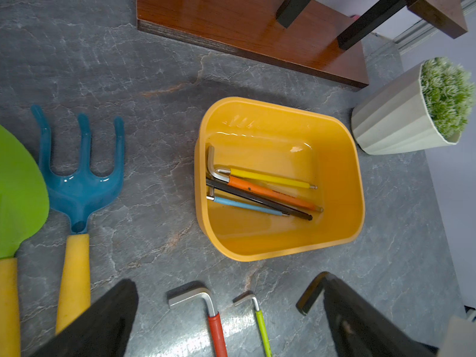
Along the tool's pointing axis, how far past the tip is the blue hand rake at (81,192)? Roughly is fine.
Close to 0.11 meters.
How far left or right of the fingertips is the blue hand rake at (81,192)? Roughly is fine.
About 0.14 meters to the left, I think.
